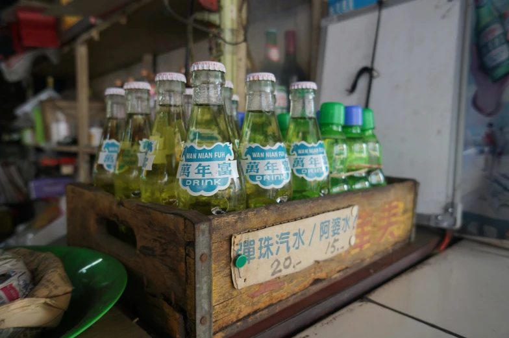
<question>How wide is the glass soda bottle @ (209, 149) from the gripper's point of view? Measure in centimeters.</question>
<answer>5.2 centimetres</answer>
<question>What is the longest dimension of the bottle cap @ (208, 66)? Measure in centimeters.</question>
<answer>3.3 centimetres</answer>
